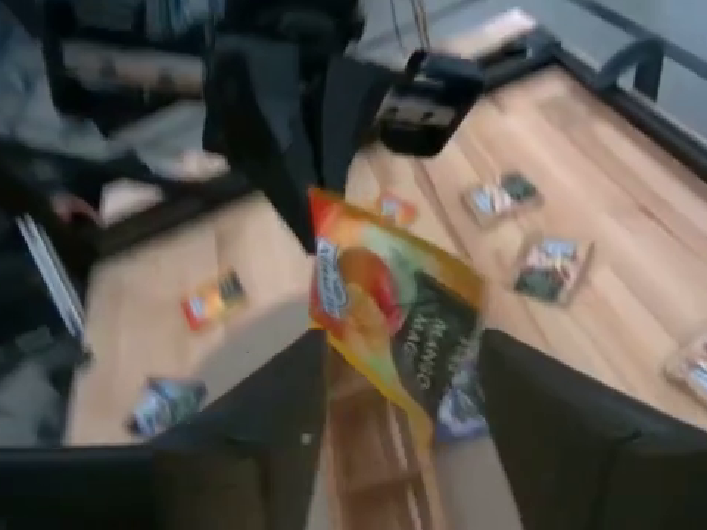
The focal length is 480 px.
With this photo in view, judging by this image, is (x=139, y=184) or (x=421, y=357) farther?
(x=139, y=184)

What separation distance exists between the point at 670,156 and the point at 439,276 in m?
0.512

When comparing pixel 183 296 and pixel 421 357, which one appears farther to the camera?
pixel 183 296

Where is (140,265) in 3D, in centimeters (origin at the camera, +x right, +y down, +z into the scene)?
(-29.6, 0.1, 67.0)

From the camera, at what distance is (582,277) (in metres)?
0.446

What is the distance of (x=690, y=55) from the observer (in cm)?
182.9

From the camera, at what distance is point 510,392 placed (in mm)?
88

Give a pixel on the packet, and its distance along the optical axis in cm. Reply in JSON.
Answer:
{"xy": [389, 324], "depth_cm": 13.5}

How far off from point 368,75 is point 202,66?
0.064m

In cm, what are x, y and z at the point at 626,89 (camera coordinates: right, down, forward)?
(32.8, -21.1, 56.4)

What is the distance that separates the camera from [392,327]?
13.4 centimetres

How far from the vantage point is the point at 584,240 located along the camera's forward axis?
0.471 metres

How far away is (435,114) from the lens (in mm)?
233

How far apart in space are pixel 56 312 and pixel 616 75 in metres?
0.788

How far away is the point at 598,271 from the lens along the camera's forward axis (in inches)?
17.53

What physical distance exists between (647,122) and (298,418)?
23.26 inches

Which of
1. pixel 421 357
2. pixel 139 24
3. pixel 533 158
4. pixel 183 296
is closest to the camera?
pixel 421 357

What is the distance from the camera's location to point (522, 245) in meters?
0.491
